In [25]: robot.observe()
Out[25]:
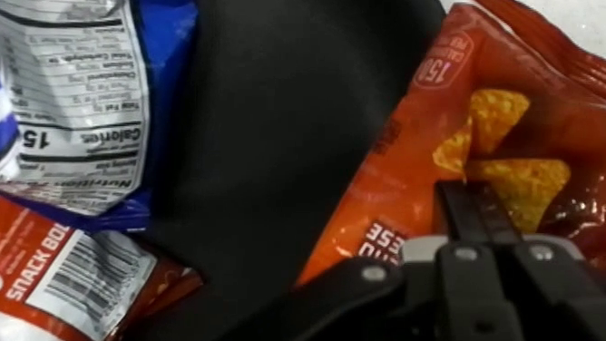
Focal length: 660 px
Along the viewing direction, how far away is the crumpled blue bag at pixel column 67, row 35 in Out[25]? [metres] 0.223 m from the camera.
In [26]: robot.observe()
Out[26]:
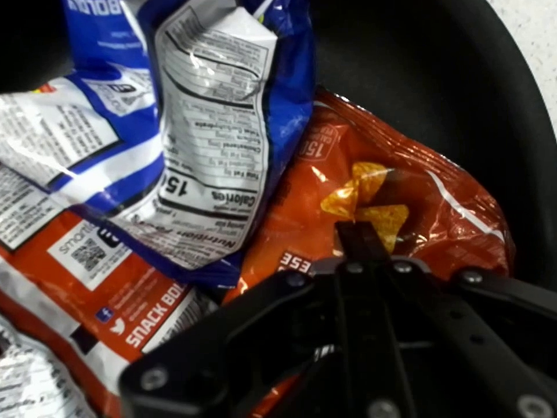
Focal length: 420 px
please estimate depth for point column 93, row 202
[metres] Maybe 0.146 m.
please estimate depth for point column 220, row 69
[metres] 0.160 m or so.
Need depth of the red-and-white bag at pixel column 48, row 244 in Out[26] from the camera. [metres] That's 0.165 m.
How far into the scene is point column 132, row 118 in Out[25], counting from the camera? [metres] It's 0.232 m away.
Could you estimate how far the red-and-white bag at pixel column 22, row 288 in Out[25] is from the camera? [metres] Approximately 0.251 m.
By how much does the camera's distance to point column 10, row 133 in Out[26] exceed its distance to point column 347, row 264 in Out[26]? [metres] Looks like 0.022 m.
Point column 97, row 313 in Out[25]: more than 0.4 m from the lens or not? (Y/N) N
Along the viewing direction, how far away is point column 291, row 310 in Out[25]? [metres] It's roughly 0.109 m from the lens.
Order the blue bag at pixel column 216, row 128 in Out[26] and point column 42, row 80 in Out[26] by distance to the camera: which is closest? Should be the blue bag at pixel column 216, row 128 in Out[26].
